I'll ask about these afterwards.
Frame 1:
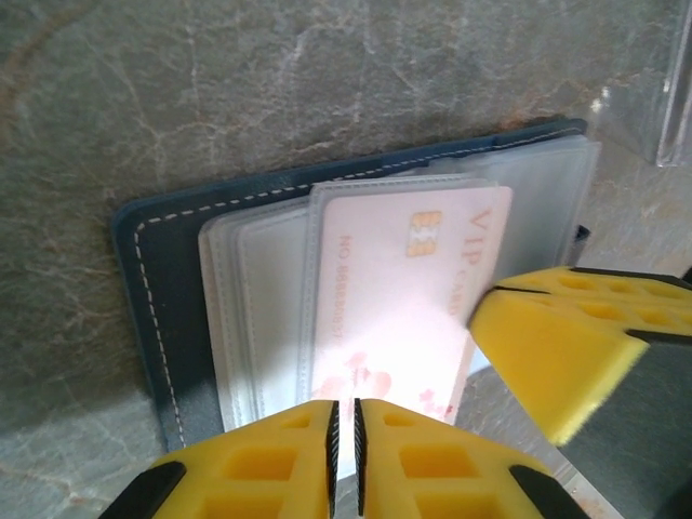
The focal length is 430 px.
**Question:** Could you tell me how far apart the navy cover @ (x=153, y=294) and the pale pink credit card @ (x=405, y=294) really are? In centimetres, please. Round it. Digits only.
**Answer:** 6

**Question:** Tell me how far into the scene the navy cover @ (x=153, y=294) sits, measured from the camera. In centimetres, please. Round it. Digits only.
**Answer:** 8

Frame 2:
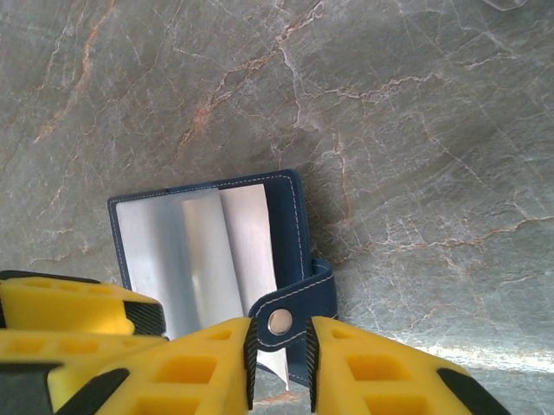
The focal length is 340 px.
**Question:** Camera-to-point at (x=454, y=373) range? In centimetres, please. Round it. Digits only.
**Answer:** 6

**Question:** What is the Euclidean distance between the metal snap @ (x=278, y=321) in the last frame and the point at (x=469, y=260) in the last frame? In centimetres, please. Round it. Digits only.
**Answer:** 8

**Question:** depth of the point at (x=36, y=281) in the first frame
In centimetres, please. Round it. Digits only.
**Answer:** 7

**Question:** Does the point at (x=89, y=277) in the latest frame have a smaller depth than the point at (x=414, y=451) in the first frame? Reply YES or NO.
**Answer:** NO

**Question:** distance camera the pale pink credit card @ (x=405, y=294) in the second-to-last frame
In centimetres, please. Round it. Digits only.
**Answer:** 11

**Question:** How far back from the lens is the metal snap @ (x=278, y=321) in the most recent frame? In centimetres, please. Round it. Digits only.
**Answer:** 12

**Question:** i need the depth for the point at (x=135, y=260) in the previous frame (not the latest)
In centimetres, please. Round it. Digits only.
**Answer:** 7

